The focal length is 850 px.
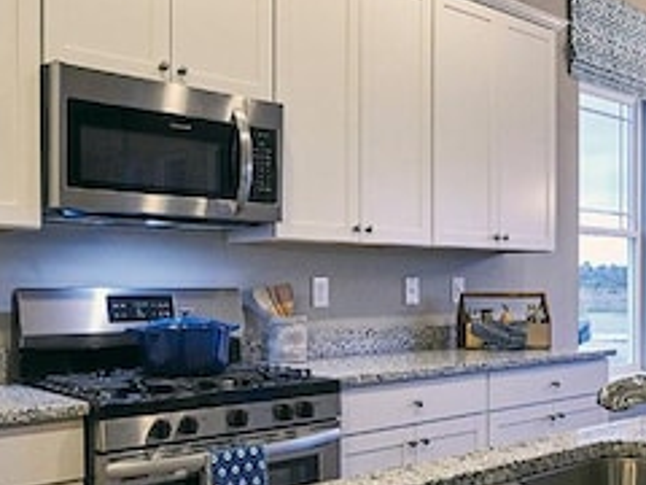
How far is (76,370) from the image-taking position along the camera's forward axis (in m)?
2.81

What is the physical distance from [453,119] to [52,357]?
72.8 inches

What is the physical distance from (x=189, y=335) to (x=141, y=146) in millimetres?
592

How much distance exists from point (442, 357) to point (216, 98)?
1418 mm

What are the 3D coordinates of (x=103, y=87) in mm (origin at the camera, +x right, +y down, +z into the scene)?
(-622, -443, 2599)

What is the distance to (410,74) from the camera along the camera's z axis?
136 inches

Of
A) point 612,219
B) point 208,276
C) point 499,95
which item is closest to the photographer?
point 208,276

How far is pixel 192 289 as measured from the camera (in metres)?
3.13

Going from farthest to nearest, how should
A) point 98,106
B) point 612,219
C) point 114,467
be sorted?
point 612,219, point 98,106, point 114,467

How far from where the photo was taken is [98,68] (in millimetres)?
2637

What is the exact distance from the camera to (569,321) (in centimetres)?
450

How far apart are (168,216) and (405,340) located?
1.42 m

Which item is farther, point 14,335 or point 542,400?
point 542,400

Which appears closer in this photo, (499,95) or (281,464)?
(281,464)

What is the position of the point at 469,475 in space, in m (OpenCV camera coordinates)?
(0.25, 0.40, 1.41)

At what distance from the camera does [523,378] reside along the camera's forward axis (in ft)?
11.1

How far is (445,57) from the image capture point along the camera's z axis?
3587mm

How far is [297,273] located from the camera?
3452 mm

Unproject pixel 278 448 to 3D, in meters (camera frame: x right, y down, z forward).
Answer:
(-0.12, 0.61, 2.51)

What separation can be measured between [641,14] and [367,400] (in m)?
3.21

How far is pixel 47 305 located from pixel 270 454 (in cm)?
86

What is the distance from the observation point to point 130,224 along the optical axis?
2.96 m
